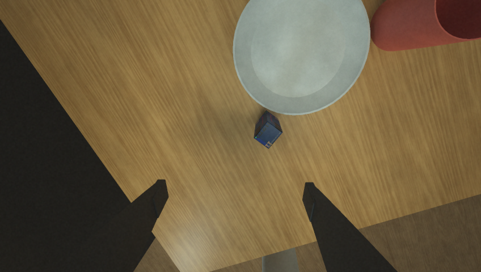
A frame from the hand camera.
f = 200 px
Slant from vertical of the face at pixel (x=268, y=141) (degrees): 90
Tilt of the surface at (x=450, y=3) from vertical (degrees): 1
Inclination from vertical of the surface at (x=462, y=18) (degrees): 1
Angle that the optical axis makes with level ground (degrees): 72
